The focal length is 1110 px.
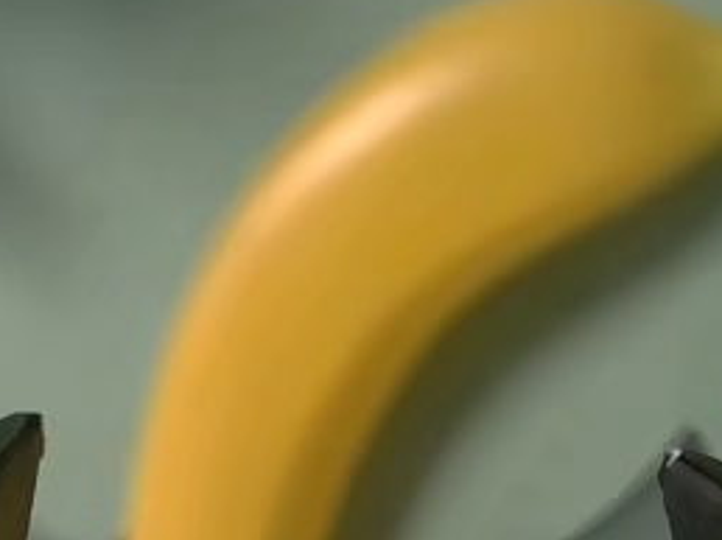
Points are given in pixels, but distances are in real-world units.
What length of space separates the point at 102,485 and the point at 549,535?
92mm

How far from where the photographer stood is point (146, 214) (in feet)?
0.695

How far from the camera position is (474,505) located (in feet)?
0.610

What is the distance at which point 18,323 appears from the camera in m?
0.226

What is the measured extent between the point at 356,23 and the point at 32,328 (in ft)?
0.300

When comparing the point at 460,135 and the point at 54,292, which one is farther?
the point at 54,292

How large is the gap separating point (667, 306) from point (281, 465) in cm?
6.3

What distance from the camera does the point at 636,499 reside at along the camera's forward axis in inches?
6.93

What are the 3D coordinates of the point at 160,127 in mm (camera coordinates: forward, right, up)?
(210, -38, 26)

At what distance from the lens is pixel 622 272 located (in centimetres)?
17.4

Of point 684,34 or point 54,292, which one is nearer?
point 684,34

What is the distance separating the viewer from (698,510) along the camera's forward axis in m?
0.118

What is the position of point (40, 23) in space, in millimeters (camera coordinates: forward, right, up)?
(221, -64, 48)

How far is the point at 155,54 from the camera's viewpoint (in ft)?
0.690

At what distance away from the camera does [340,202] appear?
0.161 metres

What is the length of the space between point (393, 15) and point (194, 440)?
7.8 cm

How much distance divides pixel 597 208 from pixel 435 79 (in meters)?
0.029

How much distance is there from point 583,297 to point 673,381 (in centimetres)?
1.9

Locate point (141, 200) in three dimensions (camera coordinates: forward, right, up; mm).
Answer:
(212, -42, 13)

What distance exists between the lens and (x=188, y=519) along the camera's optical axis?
0.173m
